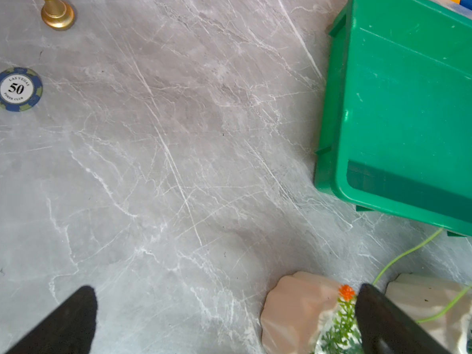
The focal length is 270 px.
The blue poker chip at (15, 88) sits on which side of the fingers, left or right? Left
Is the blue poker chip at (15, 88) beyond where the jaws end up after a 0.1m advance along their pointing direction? Yes
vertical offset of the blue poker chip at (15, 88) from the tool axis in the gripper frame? Up: 0.023m
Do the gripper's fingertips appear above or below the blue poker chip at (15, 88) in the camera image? Below
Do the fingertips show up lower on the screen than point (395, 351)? No
